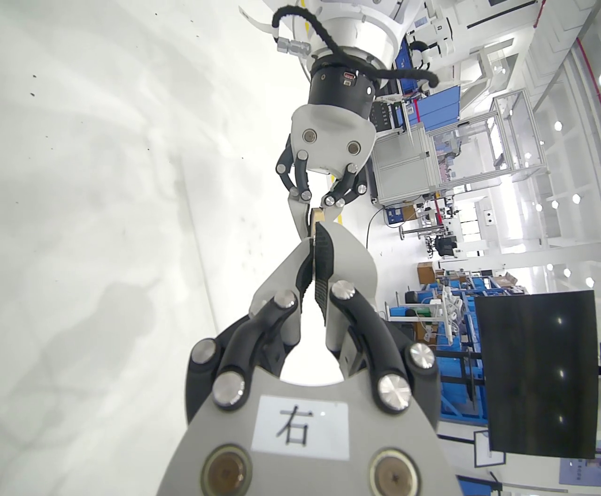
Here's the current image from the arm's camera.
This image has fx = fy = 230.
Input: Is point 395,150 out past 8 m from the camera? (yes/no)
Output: no
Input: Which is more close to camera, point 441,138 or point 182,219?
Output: point 182,219
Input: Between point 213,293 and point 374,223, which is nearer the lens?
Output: point 213,293
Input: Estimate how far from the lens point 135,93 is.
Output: 0.243 m
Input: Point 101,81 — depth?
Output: 0.215 m
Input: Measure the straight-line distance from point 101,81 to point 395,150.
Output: 3.539 m
